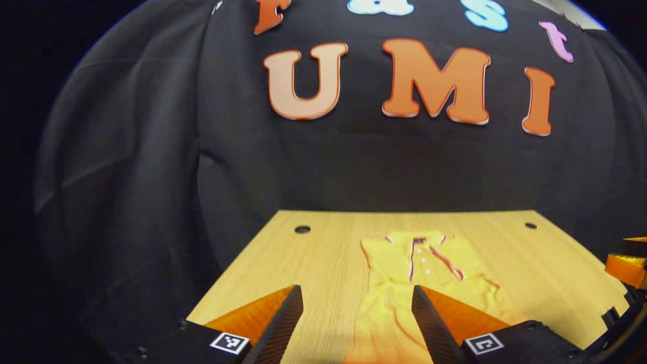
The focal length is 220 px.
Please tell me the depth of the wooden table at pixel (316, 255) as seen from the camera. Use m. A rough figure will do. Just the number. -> 0.56
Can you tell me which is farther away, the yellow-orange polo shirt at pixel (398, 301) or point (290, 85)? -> point (290, 85)
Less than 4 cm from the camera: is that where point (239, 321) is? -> No.
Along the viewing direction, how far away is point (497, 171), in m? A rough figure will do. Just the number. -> 0.61
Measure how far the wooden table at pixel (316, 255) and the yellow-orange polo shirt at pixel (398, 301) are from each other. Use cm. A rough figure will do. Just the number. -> 27
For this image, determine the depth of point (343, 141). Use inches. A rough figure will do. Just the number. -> 28
